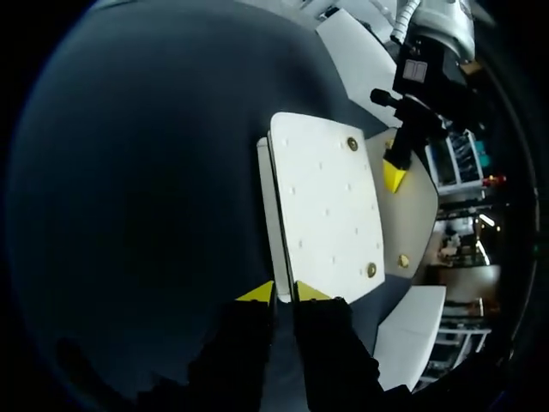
Find the distance between the spot at (419,256) and the camera.
A. 8.6 centimetres
B. 16.8 centimetres
B. 16.8 centimetres
Find the distance between the spot at (355,136) and the camera.
A. 32.6 centimetres
B. 18.5 centimetres
C. 10.5 centimetres
B. 18.5 centimetres
Find the distance between the spot at (214,209) and the camera.
A. 29.7 centimetres
B. 16.8 centimetres
C. 52.6 centimetres
D. 9.5 centimetres
B. 16.8 centimetres
